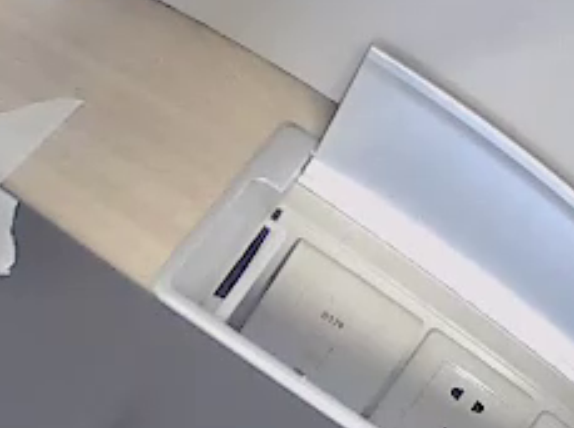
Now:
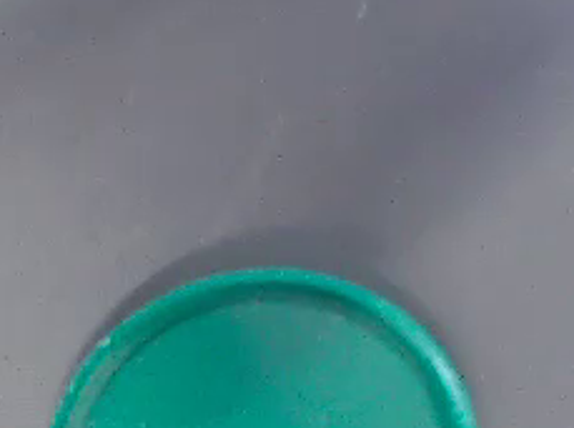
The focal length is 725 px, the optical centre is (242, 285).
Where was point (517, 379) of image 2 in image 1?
out of view
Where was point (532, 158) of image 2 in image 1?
out of view
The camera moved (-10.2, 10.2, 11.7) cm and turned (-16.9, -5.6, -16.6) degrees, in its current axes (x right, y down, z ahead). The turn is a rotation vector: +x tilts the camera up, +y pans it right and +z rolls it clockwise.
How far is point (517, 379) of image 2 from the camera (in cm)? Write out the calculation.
Match in image 1: out of view, so can't triangulate
Depth ~ 14.4 cm
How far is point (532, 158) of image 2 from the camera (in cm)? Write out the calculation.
Match in image 1: out of view, so can't triangulate
Depth ~ 14.9 cm
